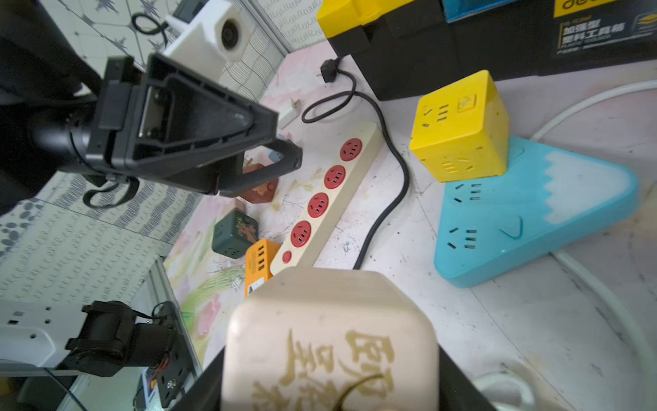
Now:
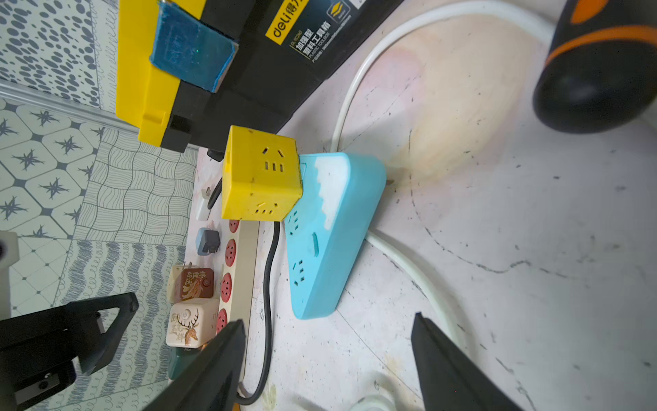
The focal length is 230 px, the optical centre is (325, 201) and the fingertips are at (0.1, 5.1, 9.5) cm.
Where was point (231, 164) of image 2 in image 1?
[482, 110]
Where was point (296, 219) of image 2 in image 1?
[476, 191]
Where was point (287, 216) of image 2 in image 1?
[457, 182]
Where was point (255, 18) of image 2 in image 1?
out of view
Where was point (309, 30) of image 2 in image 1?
[597, 21]
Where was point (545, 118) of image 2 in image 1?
out of view
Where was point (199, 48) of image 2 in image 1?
out of view
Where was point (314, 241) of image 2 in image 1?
[518, 224]
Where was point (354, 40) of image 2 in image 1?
[618, 58]
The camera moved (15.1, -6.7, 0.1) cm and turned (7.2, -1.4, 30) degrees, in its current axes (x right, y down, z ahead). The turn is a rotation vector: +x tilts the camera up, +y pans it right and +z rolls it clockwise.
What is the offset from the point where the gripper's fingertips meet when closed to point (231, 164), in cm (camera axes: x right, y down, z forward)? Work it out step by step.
Match in image 1: (482, 110)
Lens distortion: small
Without the rotation = (482, 110) rotated by (-7.2, 1.4, -30) degrees = (424, 76)
Parallax in x = 424 - 231 = 193 px
Pixels from centre = 424 - 325 = 99 px
Depth = (focal length · move right - pixels from centre · move ahead) / parallax = (230 · 15.1 - 99 · 0.1) / 193 = (3473 - 9.9) / 193 = 3463.1 / 193 = 17.9 cm
Right of the camera ≈ -7.3 cm
Down from the camera ≈ -2.7 cm
Offset = (right, down, depth) - fingertips = (-7.3, -2.7, 17.9) - (0.1, 5.1, 9.5) = (-7.4, -7.8, 8.4) cm
Is that point where the fingertips would close? no
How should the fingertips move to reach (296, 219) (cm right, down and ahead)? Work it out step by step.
Match in image 1: (476, 191)
Lens distortion: small
Without the rotation = (476, 191) rotated by (-7.2, 1.4, -30) degrees = (463, 143)
Parallax in x = 463 - 296 = 167 px
Pixels from centre = 463 - 325 = 138 px
Depth = (focal length · move right - pixels from centre · move ahead) / parallax = (230 · 15.1 - 138 · 0.1) / 167 = (3473 - 13.8) / 167 = 3459.2 / 167 = 20.7 cm
Right of the camera = (x - centre x) · depth / focal length = (296 - 325) · 20.7 / 230 = -2.6 cm
Down from the camera = (y - centre y) · depth / focal length = (219 - 201) · 20.7 / 230 = 1.6 cm
Offset = (right, down, depth) - fingertips = (-2.6, 1.6, 20.7) - (0.1, 5.1, 9.5) = (-2.7, -3.5, 11.2) cm
Is that point where the fingertips would close? no
